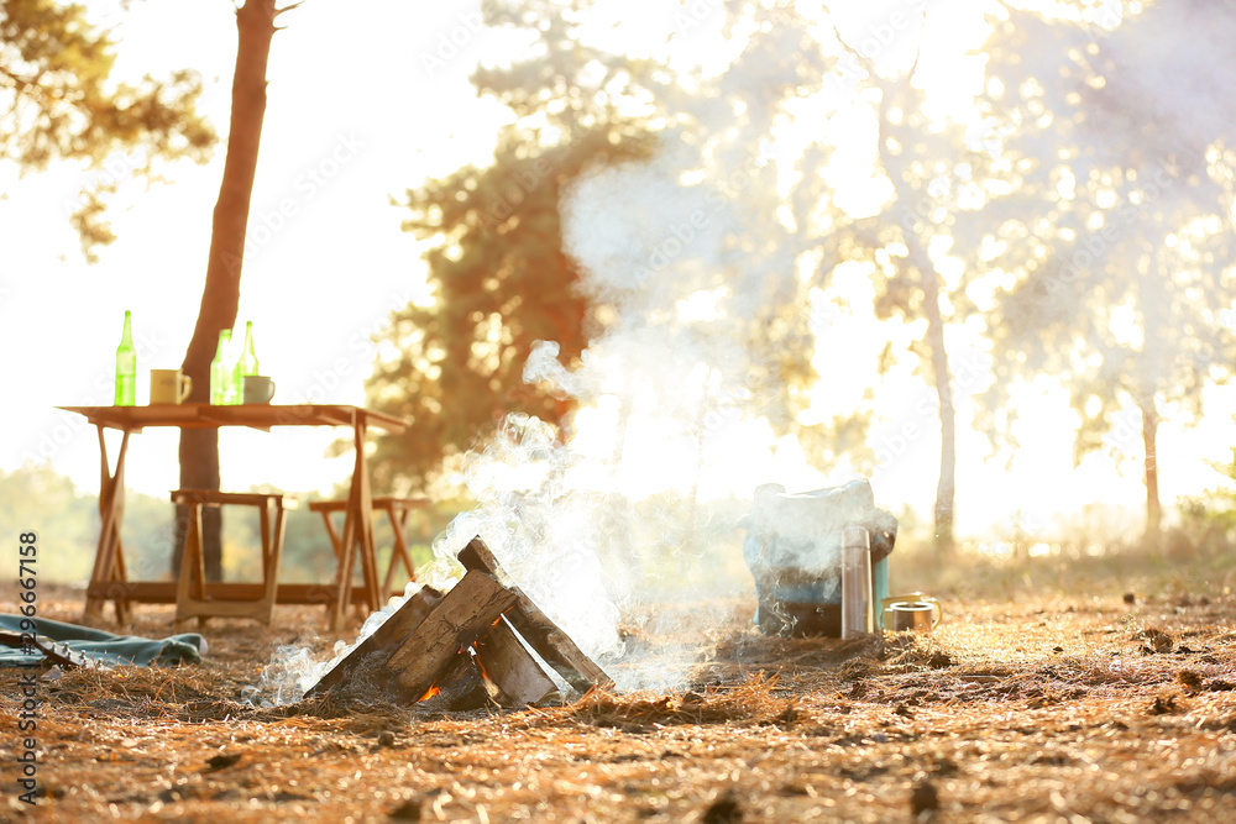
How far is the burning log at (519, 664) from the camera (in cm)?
299.6
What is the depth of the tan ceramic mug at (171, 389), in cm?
536.7
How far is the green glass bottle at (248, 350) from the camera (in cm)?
573.8
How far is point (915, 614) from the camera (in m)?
4.453
